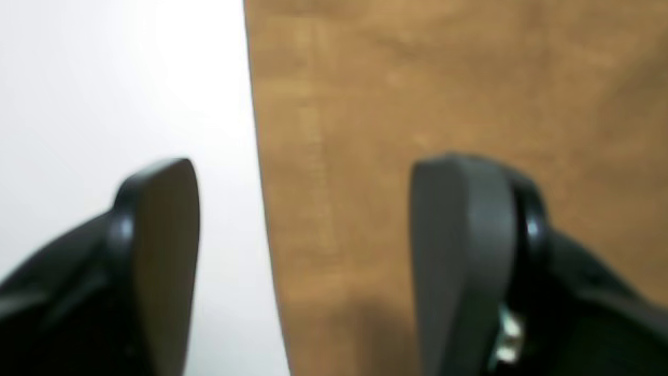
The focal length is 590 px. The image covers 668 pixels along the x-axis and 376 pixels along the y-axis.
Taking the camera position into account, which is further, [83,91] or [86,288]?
[83,91]

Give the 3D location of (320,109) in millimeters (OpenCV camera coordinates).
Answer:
(-5, -24, 186)

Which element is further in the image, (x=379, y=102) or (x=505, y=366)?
(x=379, y=102)

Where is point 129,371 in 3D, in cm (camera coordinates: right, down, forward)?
(-3.3, 3.0, 9.1)

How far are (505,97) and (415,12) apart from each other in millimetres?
40

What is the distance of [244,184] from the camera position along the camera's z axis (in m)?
0.188

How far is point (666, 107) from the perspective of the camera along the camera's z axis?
0.639 feet

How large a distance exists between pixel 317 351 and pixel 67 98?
0.114 metres

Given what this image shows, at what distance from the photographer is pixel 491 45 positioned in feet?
0.634

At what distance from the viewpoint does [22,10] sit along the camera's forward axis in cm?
19.1

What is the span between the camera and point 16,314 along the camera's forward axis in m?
0.070

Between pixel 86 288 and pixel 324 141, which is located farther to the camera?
pixel 324 141

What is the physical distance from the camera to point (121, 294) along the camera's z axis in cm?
8.3

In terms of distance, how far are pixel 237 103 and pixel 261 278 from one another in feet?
0.187

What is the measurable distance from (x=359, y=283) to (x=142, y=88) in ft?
0.307

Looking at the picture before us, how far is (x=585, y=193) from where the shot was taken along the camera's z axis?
18.9cm

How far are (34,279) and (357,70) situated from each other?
5.09 inches

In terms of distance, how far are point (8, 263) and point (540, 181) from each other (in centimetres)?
17.2

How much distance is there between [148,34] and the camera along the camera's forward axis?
192 mm

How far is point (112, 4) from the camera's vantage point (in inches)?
7.56

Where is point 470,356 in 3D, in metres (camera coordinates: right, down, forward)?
(0.021, 0.026, 0.088)
